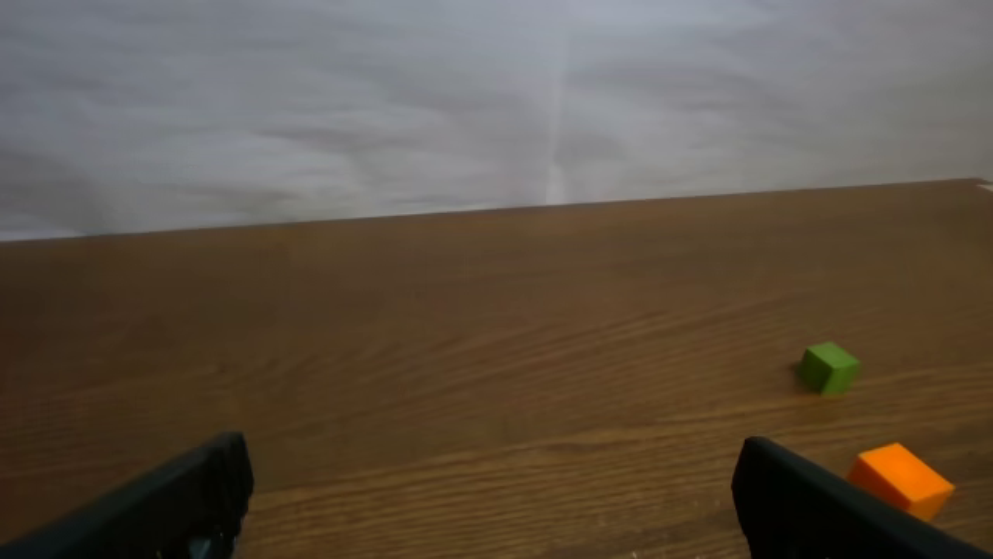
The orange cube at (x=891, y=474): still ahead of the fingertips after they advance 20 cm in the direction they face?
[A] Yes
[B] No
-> B
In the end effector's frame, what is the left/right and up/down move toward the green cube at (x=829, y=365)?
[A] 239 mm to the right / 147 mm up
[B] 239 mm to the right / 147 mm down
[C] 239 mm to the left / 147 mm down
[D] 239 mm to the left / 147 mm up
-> B
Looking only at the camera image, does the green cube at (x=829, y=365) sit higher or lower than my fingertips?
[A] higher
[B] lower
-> A
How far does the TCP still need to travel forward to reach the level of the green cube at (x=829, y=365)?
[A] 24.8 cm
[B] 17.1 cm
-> A
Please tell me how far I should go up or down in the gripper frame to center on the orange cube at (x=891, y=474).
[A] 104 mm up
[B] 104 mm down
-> B
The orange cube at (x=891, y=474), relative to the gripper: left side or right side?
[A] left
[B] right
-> B
